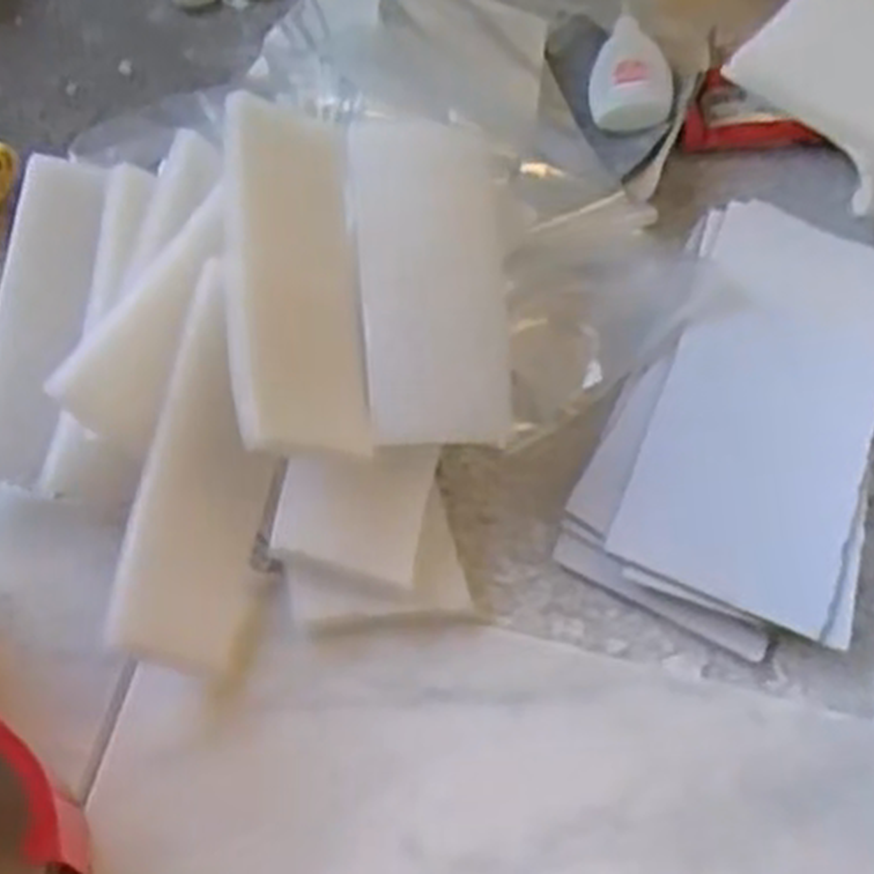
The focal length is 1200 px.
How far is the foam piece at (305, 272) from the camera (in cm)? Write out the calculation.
Edges: (269, 101), (305, 453)
Physical size ≈ 15.6 cm
Apparent size = √((305 - 269)² + (453 - 101)²) = 354 px
Depth = focal length × physical size / apparent size = 1200 × 15.6 / 354 = 52.9 cm
